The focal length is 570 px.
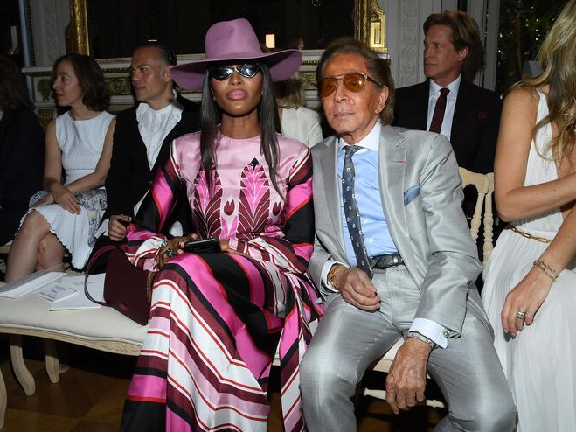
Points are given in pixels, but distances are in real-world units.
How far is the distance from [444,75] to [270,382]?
2213mm

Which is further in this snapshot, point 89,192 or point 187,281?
point 89,192

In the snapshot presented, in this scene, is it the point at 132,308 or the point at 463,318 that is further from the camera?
the point at 132,308

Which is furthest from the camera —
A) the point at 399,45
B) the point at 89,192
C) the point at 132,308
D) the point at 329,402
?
the point at 399,45

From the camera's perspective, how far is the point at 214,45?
247 centimetres

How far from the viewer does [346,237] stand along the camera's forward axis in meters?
2.22

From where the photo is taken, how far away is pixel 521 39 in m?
5.16

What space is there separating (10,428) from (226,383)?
132 centimetres

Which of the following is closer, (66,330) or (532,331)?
(532,331)

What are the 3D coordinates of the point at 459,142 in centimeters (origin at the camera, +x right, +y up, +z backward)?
(106, 45, -355)

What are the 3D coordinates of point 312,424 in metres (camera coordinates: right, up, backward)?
(0.08, -0.70, -1.91)

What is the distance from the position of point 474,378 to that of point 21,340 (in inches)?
89.1

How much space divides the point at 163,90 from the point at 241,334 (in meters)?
2.10

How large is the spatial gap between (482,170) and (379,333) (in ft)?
5.91

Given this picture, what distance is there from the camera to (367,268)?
215cm

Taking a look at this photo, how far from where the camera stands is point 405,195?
208 centimetres

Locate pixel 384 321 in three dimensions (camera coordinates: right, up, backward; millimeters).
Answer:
(354, -388, -2114)

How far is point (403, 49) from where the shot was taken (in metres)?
4.78

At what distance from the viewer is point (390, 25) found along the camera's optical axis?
475cm

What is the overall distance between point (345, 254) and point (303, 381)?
53 cm

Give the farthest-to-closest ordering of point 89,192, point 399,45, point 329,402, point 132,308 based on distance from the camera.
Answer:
point 399,45 > point 89,192 > point 132,308 > point 329,402

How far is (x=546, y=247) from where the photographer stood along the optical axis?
2131 millimetres

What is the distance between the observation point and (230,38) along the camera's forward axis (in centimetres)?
243
